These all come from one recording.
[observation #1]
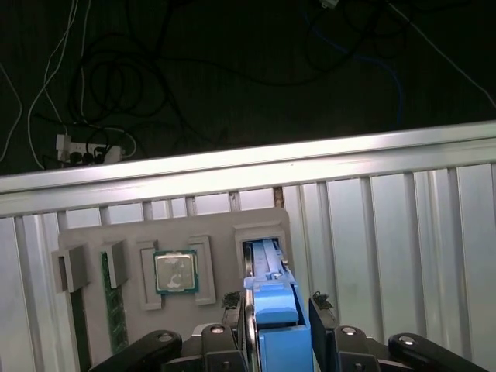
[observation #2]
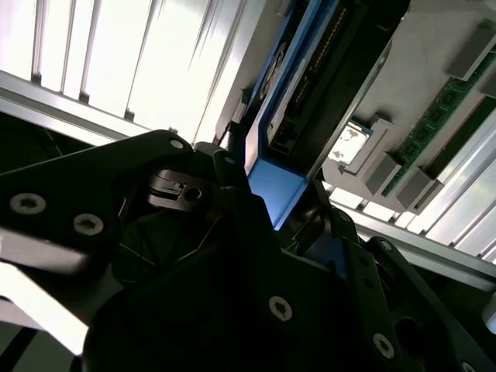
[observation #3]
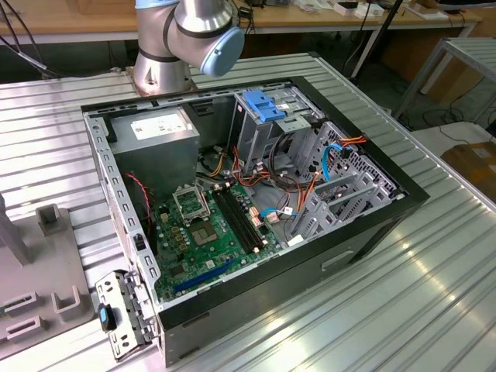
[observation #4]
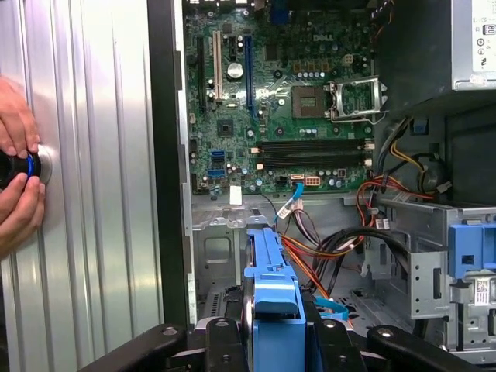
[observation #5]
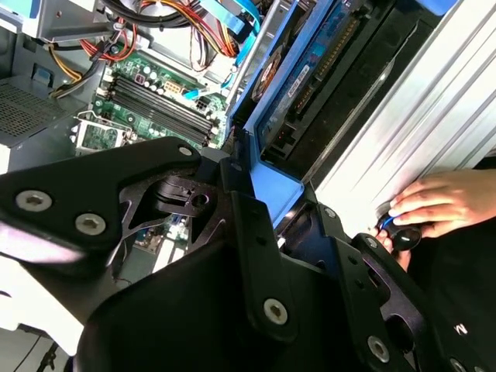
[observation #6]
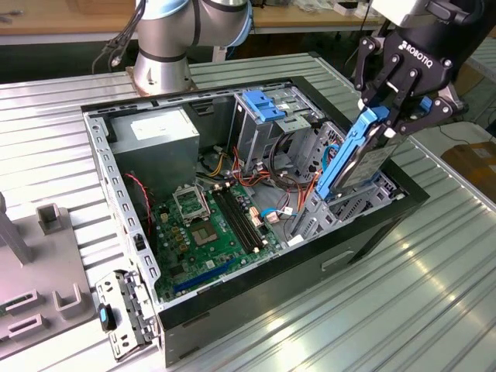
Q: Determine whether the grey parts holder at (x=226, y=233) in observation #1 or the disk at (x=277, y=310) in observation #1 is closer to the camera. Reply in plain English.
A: The nearer one is the disk.
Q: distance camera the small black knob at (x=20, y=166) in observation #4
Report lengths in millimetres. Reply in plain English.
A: It's roughly 378 millimetres from the lens.
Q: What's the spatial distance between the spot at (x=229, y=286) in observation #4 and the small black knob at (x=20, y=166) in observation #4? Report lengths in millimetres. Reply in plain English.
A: ~312 millimetres
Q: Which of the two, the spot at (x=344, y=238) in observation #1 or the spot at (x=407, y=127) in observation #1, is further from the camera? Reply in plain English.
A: The spot at (x=407, y=127) in observation #1, it's more distant.
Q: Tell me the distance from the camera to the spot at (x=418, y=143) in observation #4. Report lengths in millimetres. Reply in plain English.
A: Around 427 millimetres.
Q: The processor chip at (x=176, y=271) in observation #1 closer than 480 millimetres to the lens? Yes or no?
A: yes
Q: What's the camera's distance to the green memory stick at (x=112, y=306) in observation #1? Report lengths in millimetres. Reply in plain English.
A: I'd estimate 254 millimetres.
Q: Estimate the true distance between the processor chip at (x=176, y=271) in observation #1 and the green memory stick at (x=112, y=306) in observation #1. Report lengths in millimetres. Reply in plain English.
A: 60 millimetres
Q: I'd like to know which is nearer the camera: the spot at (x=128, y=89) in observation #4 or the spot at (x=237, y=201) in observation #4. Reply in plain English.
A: Looks like the spot at (x=237, y=201) in observation #4.
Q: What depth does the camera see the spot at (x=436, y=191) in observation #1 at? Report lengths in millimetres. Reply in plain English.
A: Around 277 millimetres.
